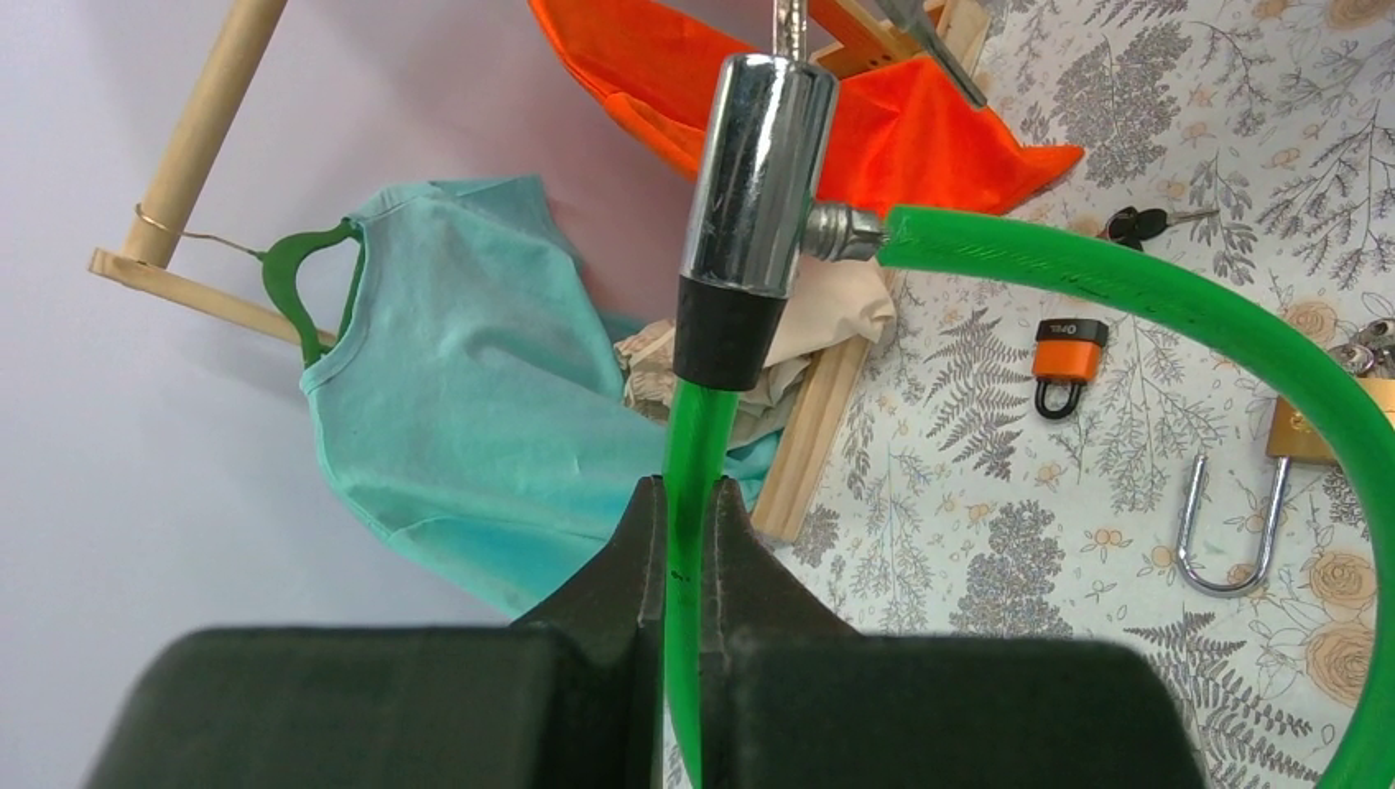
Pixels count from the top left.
Q1. Where would you grab the thin key at column 1150, row 222, its right or left side, to pull it in toward the middle of the image?
A1. left

Q2. To retreat from the orange padlock at column 1073, row 337, should a gripper at the image's centre head left or right in the picture?
A2. left

